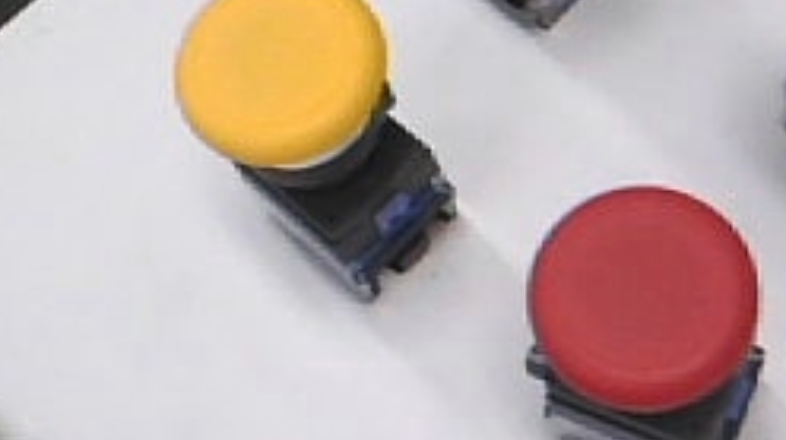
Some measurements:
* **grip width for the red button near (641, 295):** 3.7 cm.
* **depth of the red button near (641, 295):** 25.3 cm.
